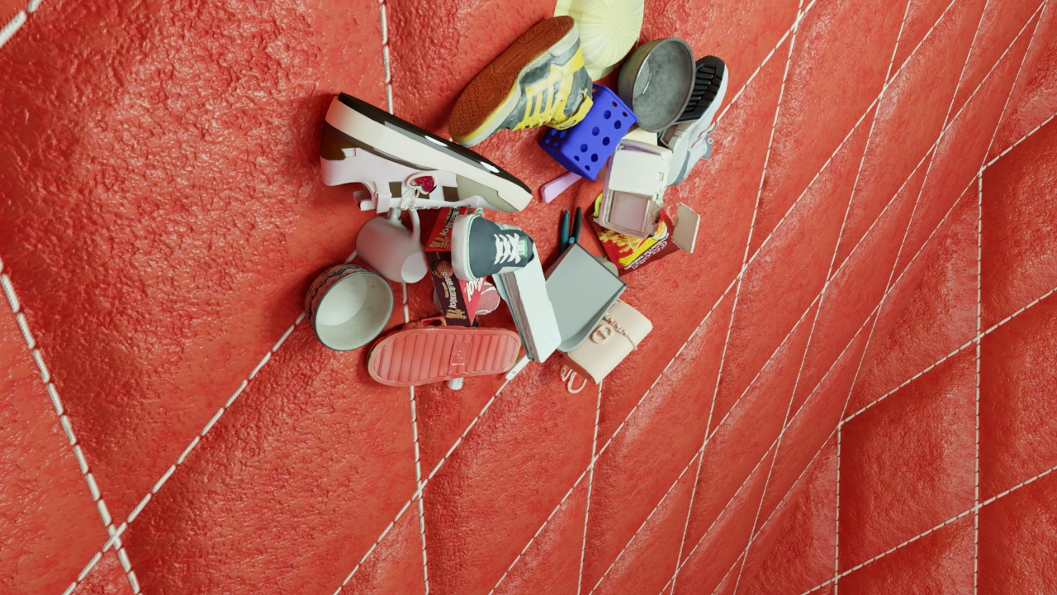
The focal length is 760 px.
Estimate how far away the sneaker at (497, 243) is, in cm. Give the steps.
Opposite edges: (450, 247), (534, 247)
Actual span parallel to the image plane ≈ 11.1 cm
Span in the image = 534 − 450 = 84 px
Depth = focal length × actual span ÷ span in the image = 760 × 11.1 ÷ 84 = 100.4 cm
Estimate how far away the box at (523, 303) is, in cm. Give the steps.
Opposite edges: (534, 244), (543, 362)
Actual span parallel to the image plane ≈ 18.6 cm
Span in the image = √((543 − 534)² + (362 − 244)²) = 118 px
Depth = focal length × actual span ÷ span in the image = 760 × 18.6 ÷ 118 = 119.8 cm
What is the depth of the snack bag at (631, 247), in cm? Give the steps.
Opposite edges: (600, 193), (634, 269)
Actual span parallel to the image plane ≈ 14.9 cm
Span in the image = √((634 − 600)² + (269 − 193)²) = 83 px
Depth = focal length × actual span ÷ span in the image = 760 × 14.9 ÷ 83 = 136.4 cm
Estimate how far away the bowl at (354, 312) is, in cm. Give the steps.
Opposite edges: (305, 306), (393, 306)
Actual span parallel to the image plane ≈ 11.5 cm
Span in the image = 393 − 305 = 88 px
Depth = focal length × actual span ÷ span in the image = 760 × 11.5 ÷ 88 = 99.3 cm
